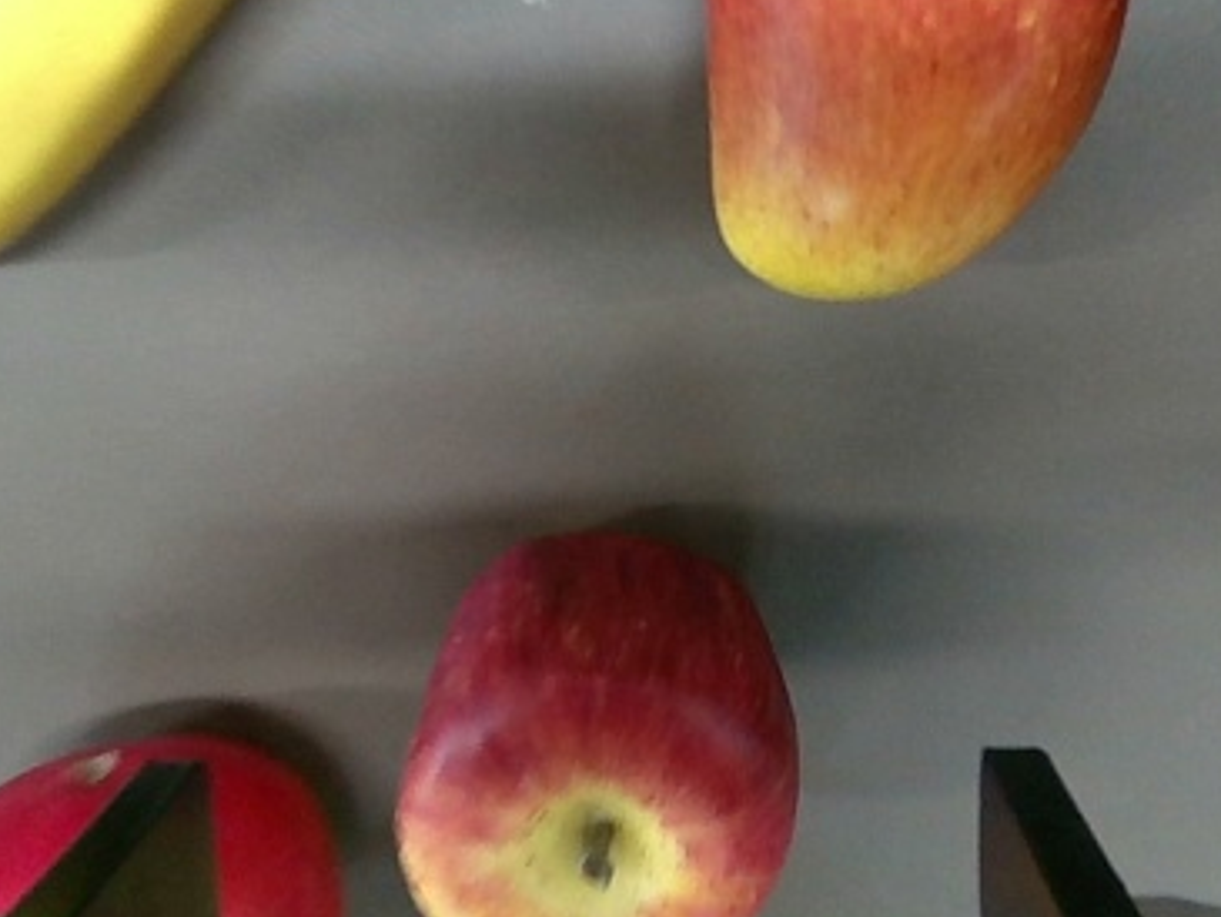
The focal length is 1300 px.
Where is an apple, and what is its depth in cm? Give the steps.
Position in the image: (597, 764)
Edge pixels: (419, 722), (792, 815)
Span in pixels = sqrt((792 - 419)**2 + (815 - 722)**2) = 384 px
Physical span ~ 6.2 cm
Distance = focal length * physical span / span in pixels = 1300 * 6.2 / 384 = 21.0 cm
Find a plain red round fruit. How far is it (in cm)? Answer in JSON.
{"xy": [286, 915], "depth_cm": 23.0}
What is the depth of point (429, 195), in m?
0.228
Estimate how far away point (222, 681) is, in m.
0.259
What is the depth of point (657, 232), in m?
0.230
